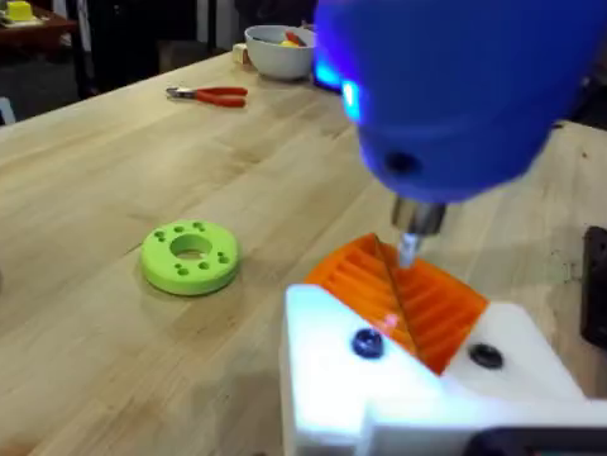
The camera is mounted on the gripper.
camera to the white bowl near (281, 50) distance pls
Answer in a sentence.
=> Along the camera's viewing axis, the white bowl near (281, 50) is 819 mm out.
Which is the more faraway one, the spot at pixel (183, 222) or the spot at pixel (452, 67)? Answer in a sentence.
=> Between the spot at pixel (183, 222) and the spot at pixel (452, 67), the more distant from the lens is the spot at pixel (183, 222).
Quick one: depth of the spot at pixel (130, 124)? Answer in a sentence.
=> The distance between the lens and the spot at pixel (130, 124) is 644 mm.
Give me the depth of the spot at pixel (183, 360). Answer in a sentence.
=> The distance between the lens and the spot at pixel (183, 360) is 335 mm.
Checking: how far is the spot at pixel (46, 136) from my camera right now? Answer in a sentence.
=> The distance from the camera to the spot at pixel (46, 136) is 589 mm.
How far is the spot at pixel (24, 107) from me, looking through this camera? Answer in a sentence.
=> Looking through the camera, the spot at pixel (24, 107) is about 2854 mm away.
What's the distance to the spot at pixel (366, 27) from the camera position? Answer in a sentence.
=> The spot at pixel (366, 27) appears at a camera distance of 76 mm.
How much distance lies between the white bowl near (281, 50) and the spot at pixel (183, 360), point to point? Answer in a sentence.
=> The vector from the white bowl near (281, 50) to the spot at pixel (183, 360) has a length of 638 mm.
